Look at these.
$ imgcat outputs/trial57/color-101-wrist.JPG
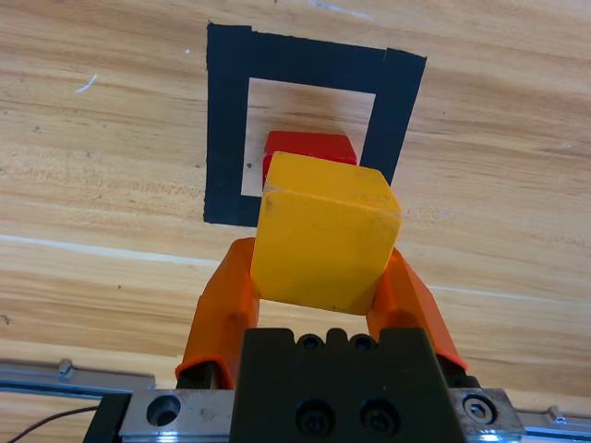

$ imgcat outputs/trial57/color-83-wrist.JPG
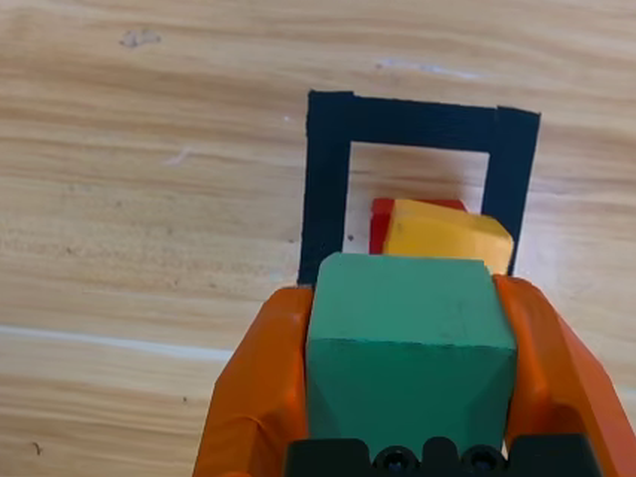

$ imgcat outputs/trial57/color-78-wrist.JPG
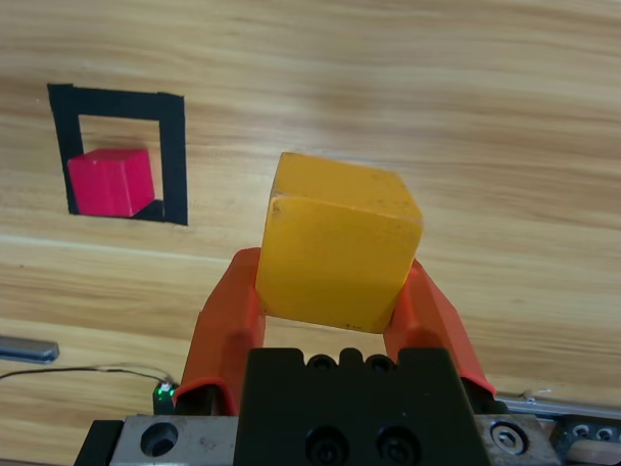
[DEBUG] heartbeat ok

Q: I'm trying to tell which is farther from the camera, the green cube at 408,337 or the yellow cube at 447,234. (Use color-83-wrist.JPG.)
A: the yellow cube
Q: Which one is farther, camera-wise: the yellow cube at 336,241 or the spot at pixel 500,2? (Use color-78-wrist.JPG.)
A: the spot at pixel 500,2
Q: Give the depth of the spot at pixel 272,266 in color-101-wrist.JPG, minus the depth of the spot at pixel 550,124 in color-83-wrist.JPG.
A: -5 inches
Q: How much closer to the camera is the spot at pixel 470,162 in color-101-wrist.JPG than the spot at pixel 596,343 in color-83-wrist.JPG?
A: 3 inches
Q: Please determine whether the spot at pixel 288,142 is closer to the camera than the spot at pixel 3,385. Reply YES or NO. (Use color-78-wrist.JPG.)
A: YES
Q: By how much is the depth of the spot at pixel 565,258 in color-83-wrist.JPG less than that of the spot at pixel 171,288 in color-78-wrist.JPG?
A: 3 inches
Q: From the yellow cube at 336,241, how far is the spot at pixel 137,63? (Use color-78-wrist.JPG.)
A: 10 inches
